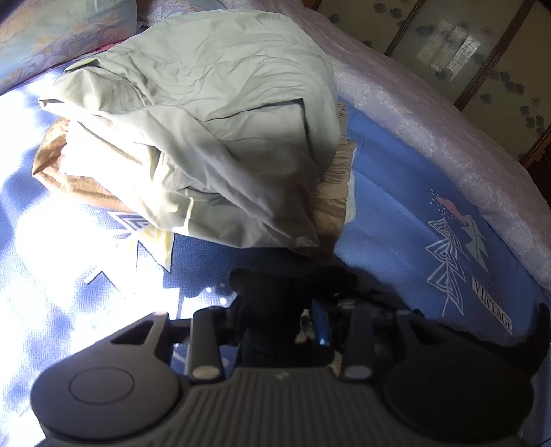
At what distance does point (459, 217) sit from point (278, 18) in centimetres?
45.5

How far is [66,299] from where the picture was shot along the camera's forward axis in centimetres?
12.1

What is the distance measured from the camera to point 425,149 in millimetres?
469

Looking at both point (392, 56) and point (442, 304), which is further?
point (392, 56)

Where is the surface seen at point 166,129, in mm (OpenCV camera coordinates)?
(-61, -56, 117)

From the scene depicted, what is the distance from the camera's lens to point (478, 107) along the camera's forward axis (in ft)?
4.014

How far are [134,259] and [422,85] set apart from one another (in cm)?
112.7

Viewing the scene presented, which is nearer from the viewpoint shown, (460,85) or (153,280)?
(153,280)

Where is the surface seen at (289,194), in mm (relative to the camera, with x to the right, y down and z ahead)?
(3, -19, 120)

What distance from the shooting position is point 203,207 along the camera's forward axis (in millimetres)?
160

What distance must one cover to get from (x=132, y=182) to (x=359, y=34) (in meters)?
1.950

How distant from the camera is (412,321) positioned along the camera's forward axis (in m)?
0.084

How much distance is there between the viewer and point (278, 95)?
119mm

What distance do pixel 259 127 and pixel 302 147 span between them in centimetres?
2.4

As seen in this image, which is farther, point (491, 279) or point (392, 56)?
point (392, 56)

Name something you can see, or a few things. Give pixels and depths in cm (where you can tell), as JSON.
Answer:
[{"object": "bed", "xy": [396, 193], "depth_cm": 35.0}, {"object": "pants", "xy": [271, 309]}]

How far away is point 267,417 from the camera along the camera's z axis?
0.147 ft

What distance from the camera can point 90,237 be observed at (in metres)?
0.151
